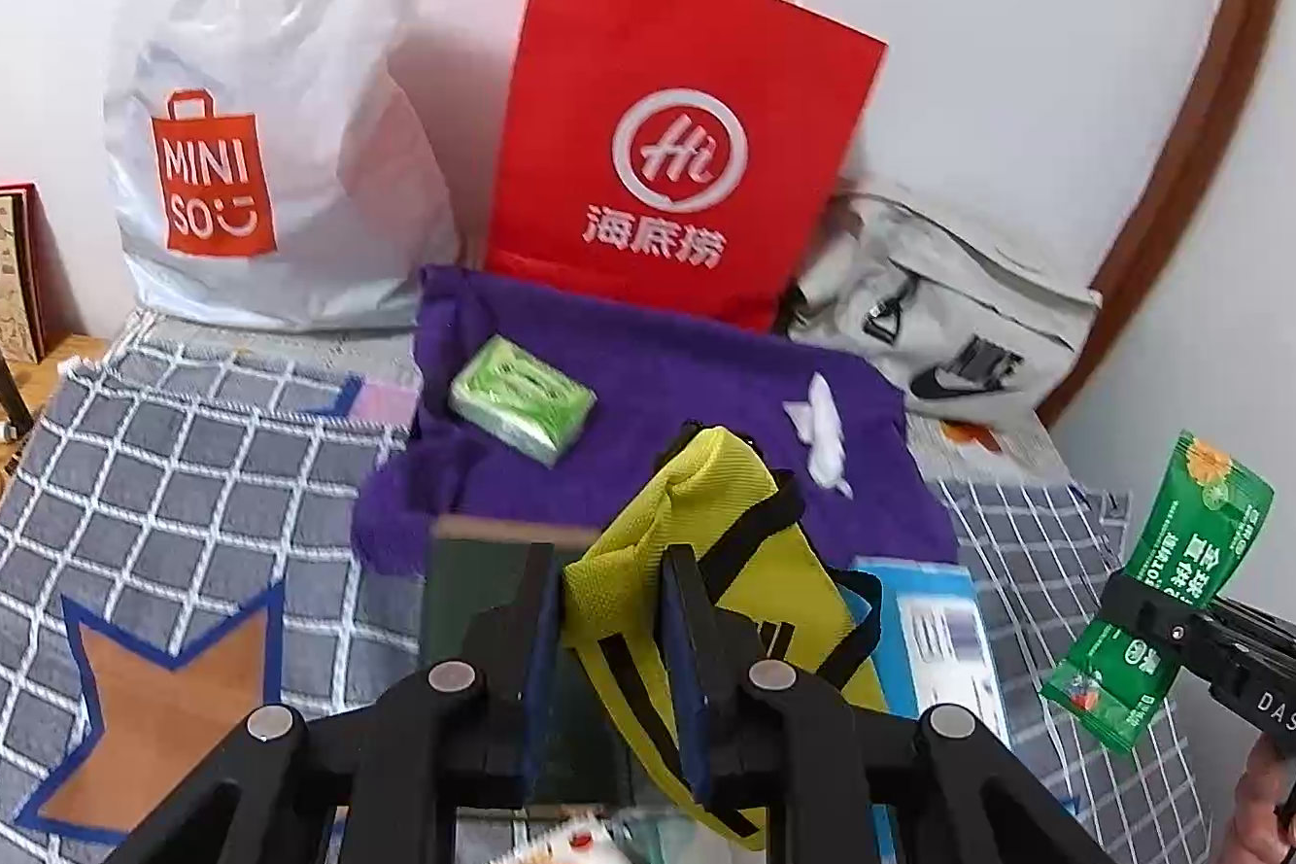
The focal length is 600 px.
Query: In terms of the image's left and right, which way does the white plastic bag at (274, 172) go to reach the green tissue pack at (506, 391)?
Result: Right.
Query: So in this shot, is the white plastic bag at (274, 172) right or left of the red bag at (684, 115)?
Result: Left.
Query: Horizontally, relative to the white plastic bag at (274, 172), is the yellow pouch left or right in the picture?
Result: Right.
Query: Does the green tissue pack measure wider than 7 cm? (yes/no)
Result: No.
Query: Direction check: does moving the purple cloth at (657, 369) to the white plastic bag at (274, 172) mean going left or right in the image?
Result: Left.
Query: With the camera as the reference point, is the white plastic bag at (274, 172) farther or closer than the purple cloth at (657, 369)?
Result: Closer.
Query: When the red bag at (684, 115) is moved to the yellow pouch, is the motion up or down in the image?
Result: Down.
